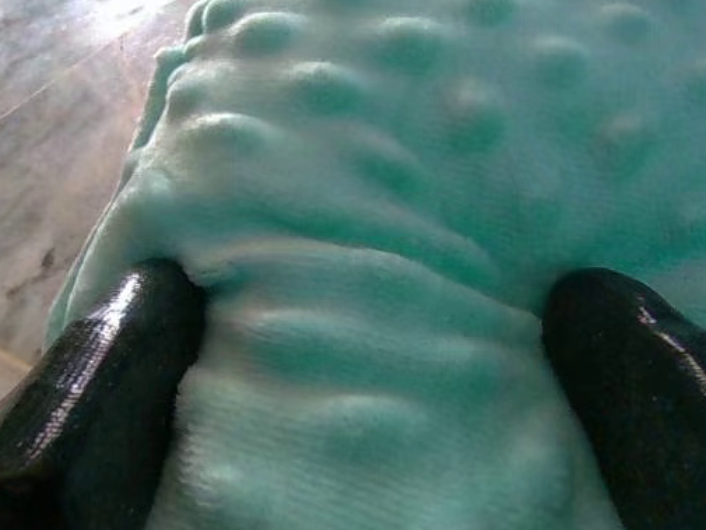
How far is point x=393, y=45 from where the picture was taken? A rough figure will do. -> Roughly 10 cm from the viewpoint.
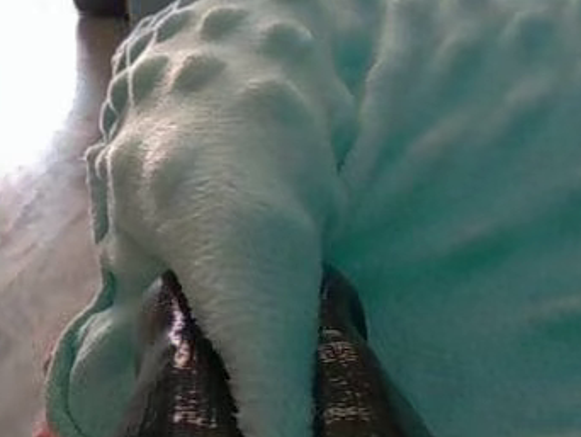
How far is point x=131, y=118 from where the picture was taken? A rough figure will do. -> Roughly 11 cm from the viewpoint.
